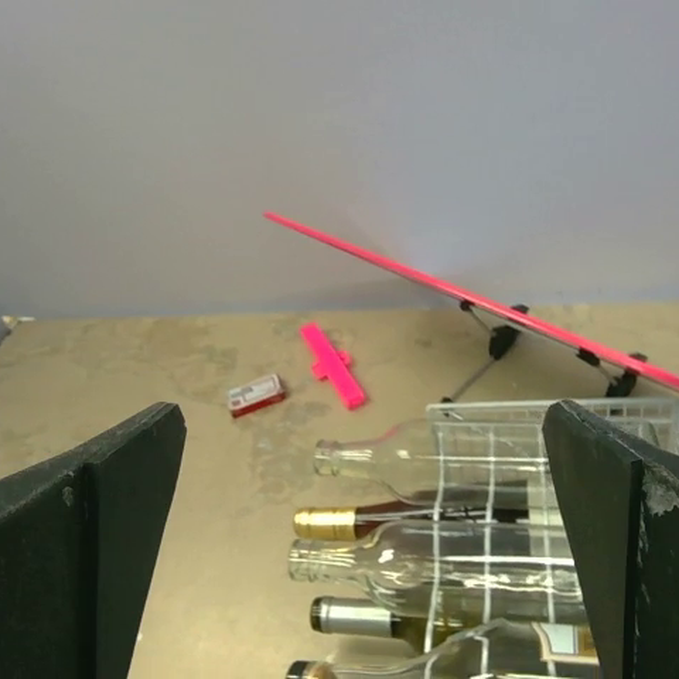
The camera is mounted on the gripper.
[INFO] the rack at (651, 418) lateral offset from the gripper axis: right 22cm
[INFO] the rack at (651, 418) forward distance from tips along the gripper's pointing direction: 18cm
